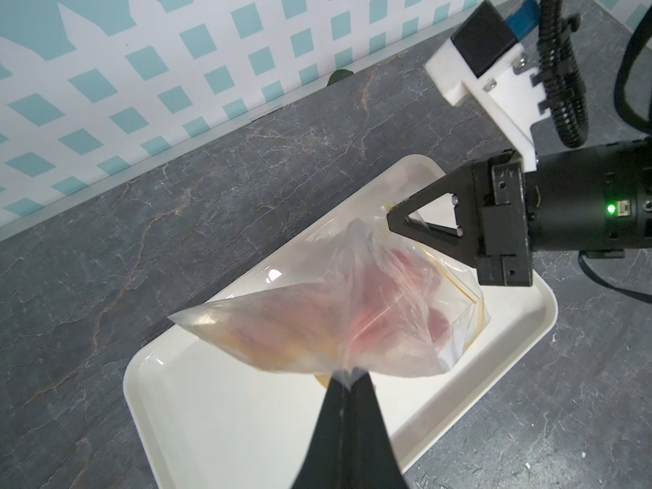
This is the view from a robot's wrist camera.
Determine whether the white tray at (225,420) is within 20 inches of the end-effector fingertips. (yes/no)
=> Yes.
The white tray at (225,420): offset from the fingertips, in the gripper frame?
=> 4.7 inches left, 7.5 inches down, 4.1 inches forward.
